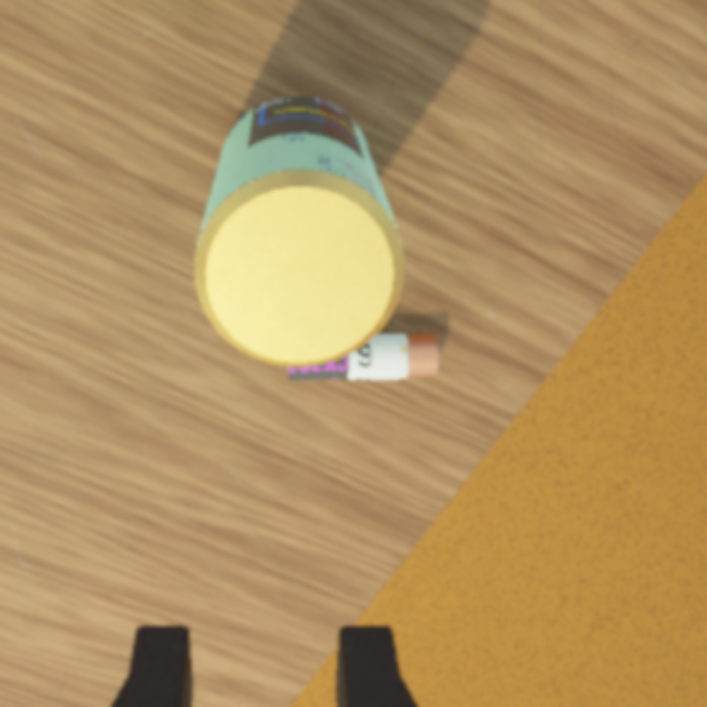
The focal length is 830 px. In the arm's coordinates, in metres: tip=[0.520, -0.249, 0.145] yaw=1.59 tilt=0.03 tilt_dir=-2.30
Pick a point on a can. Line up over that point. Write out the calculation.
Can: pixel (299, 236)
Spot straight below the gripper: (274, 284)
Gap right in the picture ≈ 0.007 m
Gap up in the picture ≈ 0.016 m
Picture right, in the arm's axes = (cos(yaw), sin(yaw)) = (cos(1.59), sin(1.59)) = (-0.019, 1.000)
Picture up, in the arm's axes = (-sin(yaw), cos(yaw)) = (-1.000, -0.019)
Move = gap right × picture right + gap up × picture up = 0.007 × (-0.019, 1.000) + 0.016 × (-1.000, -0.019) = (-0.016, 0.007) m
Target = tip + move = (0.520, -0.249) + (-0.016, 0.007) = (0.504, -0.242) m
Length of the move = √((-0.016)² + 0.007²) = 0.017 m
Lined up before moving (within 0.02 m)? 0.017 < 0.02, so yes
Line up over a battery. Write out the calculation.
Battery: pixel (378, 359)
Spot straight below the gripper: (274, 284)
Gap right in the picture ≈ 0.047 m
Gap up in the picture ≈ -0.080 m
Picture right, in the arm's axes = (cos(yaw), sin(yaw)) = (cos(1.59), sin(1.59)) = (-0.019, 1.000)
Picture up, in the arm's axes = (-sin(yaw), cos(yaw)) = (-1.000, -0.019)
Move = gap right × picture right + gap up × picture up = 0.047 × (-0.019, 1.000) + (-0.080) × (-1.000, -0.019) = (0.079, 0.049) m
Target = tip + move = (0.520, -0.249) + (0.079, 0.049) = (0.599, -0.200) m
Length of the move = √(0.079² + 0.049²) = 0.093 m
Lined up before moving (within 0.02 m)? 0.093 ≥ 0.02, so no
